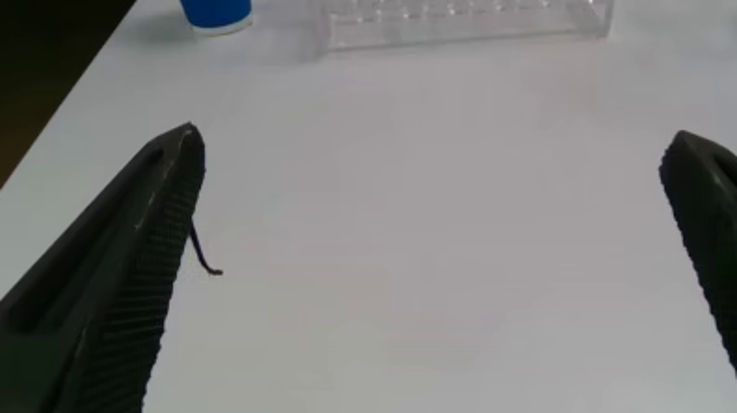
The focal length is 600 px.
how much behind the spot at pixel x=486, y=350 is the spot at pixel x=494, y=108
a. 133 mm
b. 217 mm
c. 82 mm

a.

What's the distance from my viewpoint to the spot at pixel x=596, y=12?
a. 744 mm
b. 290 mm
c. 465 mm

c.

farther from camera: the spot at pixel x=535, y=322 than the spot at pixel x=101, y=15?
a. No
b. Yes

a.

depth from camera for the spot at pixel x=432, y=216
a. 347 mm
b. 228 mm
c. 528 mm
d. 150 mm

a.

